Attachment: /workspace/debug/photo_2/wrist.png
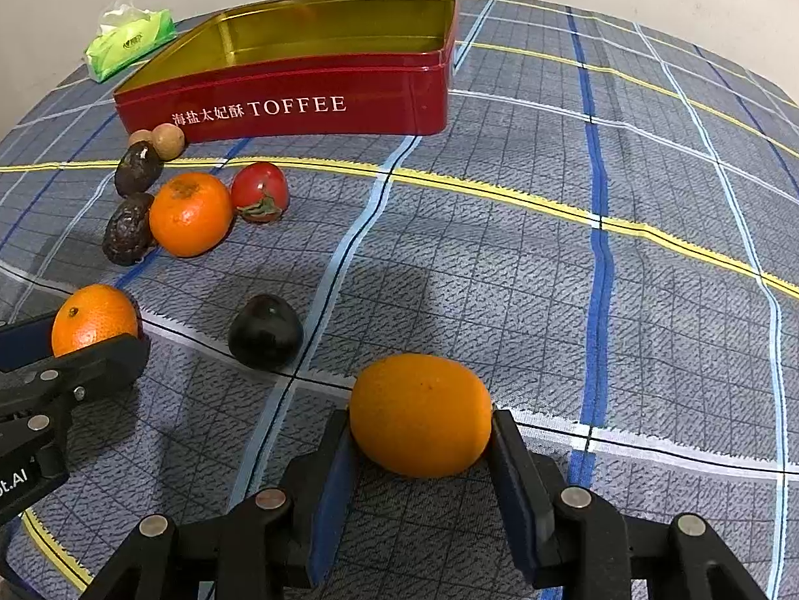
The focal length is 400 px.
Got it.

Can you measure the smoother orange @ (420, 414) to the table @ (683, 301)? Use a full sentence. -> The estimated distance from the table @ (683, 301) to the smoother orange @ (420, 414) is 0.134 meters.
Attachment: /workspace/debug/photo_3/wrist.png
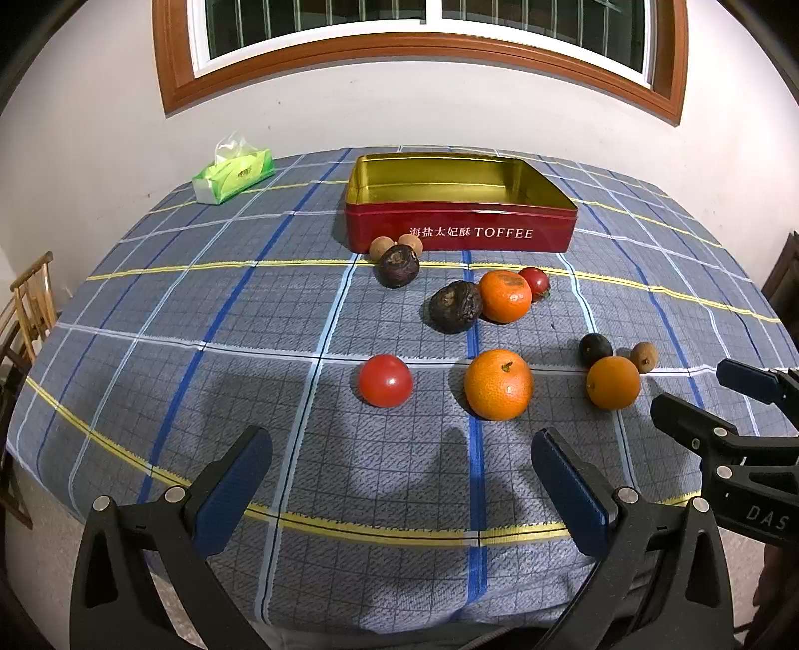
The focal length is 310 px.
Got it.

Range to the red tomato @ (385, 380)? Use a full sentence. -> The z-distance from the camera to the red tomato @ (385, 380) is 0.165 meters.
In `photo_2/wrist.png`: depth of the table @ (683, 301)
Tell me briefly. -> The camera is separated from the table @ (683, 301) by 0.154 meters.
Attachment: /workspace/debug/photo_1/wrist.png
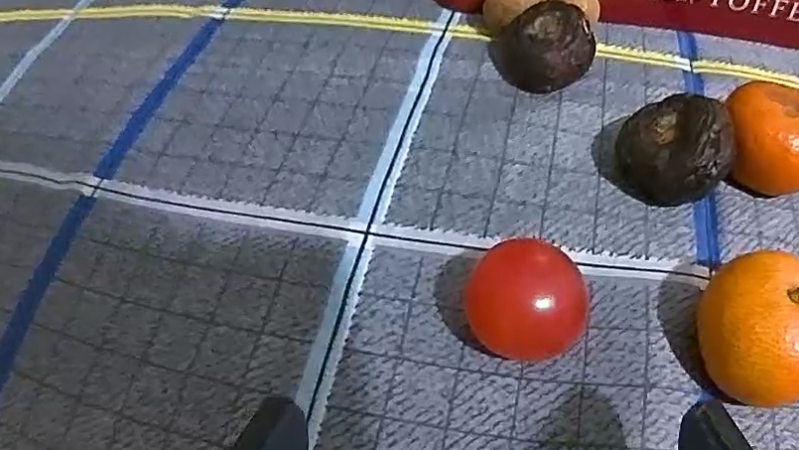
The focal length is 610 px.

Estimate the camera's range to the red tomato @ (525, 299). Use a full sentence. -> The z-distance from the camera to the red tomato @ (525, 299) is 0.143 meters.
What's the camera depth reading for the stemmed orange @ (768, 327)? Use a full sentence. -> The estimated depth of the stemmed orange @ (768, 327) from the camera is 0.135 meters.
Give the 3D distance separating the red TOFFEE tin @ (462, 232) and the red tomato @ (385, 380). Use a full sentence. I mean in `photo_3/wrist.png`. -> The red TOFFEE tin @ (462, 232) and the red tomato @ (385, 380) sit about 0.174 meters from each other.
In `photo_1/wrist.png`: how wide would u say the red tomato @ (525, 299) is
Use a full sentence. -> Side to side, the width of the red tomato @ (525, 299) is about 0.031 meters.
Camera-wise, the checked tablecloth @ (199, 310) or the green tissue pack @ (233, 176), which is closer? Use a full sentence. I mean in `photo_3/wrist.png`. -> Between the checked tablecloth @ (199, 310) and the green tissue pack @ (233, 176), the one closer to the camera is the checked tablecloth.
